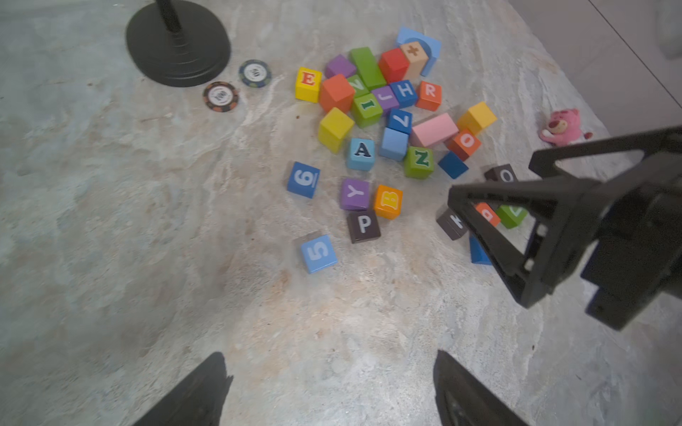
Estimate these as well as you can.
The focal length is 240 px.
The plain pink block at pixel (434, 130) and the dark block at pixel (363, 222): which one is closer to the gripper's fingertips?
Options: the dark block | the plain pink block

the dark block

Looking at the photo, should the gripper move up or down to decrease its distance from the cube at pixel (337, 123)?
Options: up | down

up

